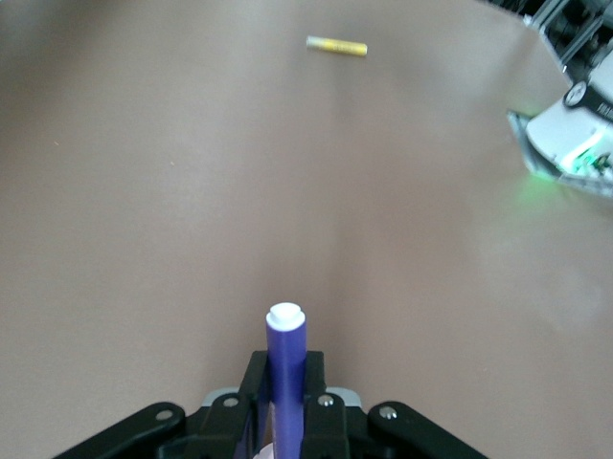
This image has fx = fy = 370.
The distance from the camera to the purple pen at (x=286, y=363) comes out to 14.8 centimetres.
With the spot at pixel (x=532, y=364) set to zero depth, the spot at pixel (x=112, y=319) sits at -11.2 centimetres.
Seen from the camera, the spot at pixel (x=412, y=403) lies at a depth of 39.7 centimetres.
